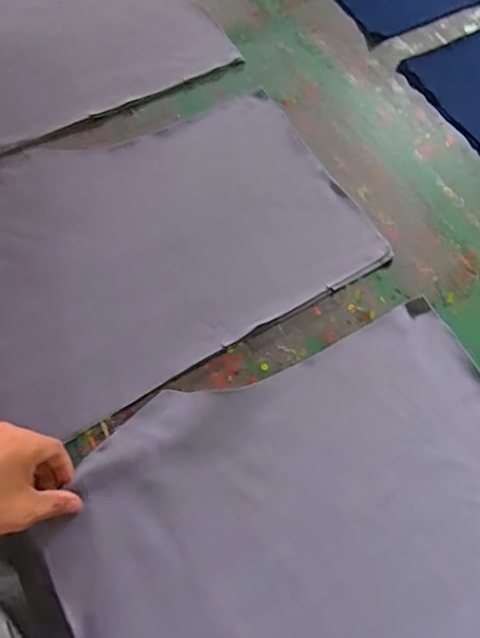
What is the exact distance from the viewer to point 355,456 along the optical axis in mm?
577

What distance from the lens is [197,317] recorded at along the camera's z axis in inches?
25.01

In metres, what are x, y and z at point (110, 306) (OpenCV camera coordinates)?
(-0.149, -0.017, 0.638)

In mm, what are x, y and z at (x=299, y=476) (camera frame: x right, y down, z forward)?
(61, 157, 579)

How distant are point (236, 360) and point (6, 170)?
38.8cm

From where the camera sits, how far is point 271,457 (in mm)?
586

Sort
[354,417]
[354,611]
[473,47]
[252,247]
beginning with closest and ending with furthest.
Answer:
[354,611] < [354,417] < [252,247] < [473,47]

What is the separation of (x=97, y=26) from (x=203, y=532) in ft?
2.279

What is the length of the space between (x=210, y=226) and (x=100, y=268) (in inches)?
5.53

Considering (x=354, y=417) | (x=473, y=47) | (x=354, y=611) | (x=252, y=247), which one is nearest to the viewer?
(x=354, y=611)

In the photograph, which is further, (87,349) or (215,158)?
(215,158)

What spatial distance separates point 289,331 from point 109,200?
27.6 cm

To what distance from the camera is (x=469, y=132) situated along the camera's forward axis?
0.718 meters

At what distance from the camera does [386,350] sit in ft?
2.004

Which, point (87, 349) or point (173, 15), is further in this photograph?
point (173, 15)

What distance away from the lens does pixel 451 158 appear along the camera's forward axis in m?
0.703

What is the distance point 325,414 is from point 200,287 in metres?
0.204

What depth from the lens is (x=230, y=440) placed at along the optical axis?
590 millimetres

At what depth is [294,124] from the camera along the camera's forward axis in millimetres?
726

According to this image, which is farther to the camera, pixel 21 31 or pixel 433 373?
pixel 21 31

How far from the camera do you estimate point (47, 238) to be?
2.153ft

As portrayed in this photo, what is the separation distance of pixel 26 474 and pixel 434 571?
15.07 inches

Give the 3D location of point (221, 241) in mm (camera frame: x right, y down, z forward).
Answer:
(-23, -98, 669)
